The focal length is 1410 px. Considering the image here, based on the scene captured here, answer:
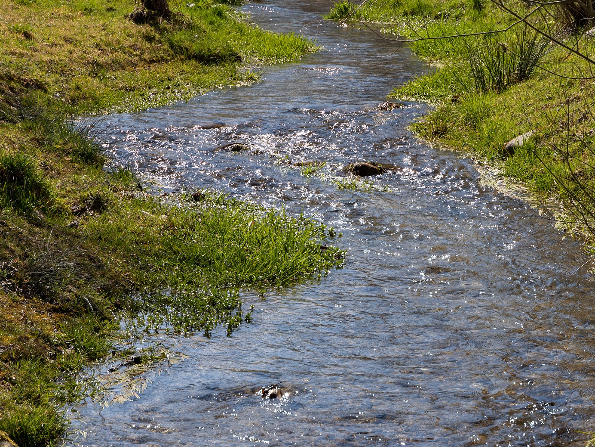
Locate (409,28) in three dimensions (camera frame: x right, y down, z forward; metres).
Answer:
(2.57, -4.47, 32.35)

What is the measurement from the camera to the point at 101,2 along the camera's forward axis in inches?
1147

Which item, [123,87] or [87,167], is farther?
[123,87]

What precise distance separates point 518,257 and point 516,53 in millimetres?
8707

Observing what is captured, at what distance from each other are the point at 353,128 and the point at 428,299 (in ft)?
29.6

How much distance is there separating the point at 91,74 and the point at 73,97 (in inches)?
72.6

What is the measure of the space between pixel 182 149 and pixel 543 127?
4.60 metres

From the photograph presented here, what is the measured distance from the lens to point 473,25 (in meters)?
29.2

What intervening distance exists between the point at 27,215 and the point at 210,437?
4.81 metres

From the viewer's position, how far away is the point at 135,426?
815 cm

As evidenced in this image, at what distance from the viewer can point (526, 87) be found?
783 inches

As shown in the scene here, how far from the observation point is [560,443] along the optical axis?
793cm

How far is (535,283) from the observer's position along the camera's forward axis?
11.7 metres

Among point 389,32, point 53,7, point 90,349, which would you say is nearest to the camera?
point 90,349

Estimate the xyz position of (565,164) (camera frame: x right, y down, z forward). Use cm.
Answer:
(304, -67, 1602)

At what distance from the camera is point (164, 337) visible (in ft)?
33.6

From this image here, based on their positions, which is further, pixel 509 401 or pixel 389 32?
pixel 389 32

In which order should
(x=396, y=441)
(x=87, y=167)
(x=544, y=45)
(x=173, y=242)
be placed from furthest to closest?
(x=544, y=45)
(x=87, y=167)
(x=173, y=242)
(x=396, y=441)

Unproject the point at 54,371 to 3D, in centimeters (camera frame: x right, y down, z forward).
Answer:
(-156, 95, 905)

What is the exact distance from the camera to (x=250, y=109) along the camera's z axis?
2182 cm

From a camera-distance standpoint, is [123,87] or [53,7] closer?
[123,87]

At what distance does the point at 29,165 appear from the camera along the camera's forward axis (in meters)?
13.3

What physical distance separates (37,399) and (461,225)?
6.53 m
